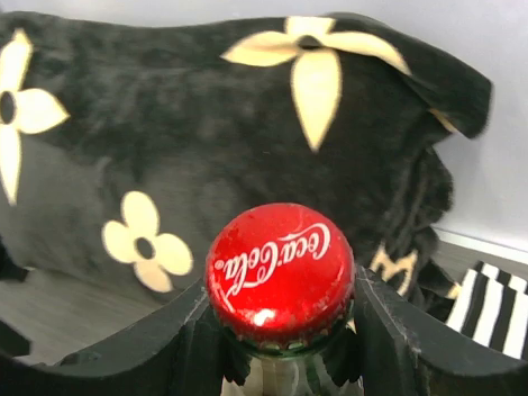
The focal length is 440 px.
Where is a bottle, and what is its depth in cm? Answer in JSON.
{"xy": [280, 262], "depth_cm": 10.6}
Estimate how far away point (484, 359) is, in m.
0.07
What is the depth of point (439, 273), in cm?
56.2
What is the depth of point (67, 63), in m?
0.47
